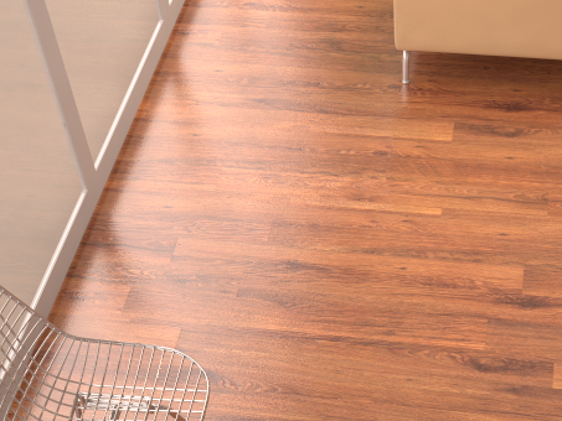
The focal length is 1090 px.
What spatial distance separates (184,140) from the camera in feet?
14.1

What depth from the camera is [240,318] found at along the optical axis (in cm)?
363

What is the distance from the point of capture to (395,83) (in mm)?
4435

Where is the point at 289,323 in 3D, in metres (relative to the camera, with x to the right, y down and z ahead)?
(0.03, 0.37, 3.60)

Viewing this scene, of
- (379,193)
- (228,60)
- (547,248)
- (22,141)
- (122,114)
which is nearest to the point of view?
(22,141)

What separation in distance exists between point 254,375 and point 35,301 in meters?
0.76

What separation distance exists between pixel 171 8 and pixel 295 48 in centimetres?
56

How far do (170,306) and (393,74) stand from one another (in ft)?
4.71

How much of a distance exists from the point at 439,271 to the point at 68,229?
128 centimetres

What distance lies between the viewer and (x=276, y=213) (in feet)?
13.0

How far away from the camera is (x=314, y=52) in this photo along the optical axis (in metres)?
4.62

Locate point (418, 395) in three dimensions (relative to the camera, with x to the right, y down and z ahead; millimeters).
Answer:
(425, 574, 3340)

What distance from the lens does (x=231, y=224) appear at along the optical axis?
3947mm

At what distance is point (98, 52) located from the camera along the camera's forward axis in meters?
4.01

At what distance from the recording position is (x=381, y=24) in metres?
4.73

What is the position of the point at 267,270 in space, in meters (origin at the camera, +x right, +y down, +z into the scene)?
(-0.05, 0.21, 3.77)

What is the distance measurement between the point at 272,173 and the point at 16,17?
115cm

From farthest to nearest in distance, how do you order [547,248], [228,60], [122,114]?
[228,60]
[122,114]
[547,248]

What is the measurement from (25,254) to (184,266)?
56 cm

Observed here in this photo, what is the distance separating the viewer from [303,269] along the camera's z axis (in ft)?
12.3

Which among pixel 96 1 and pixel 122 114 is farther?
pixel 122 114
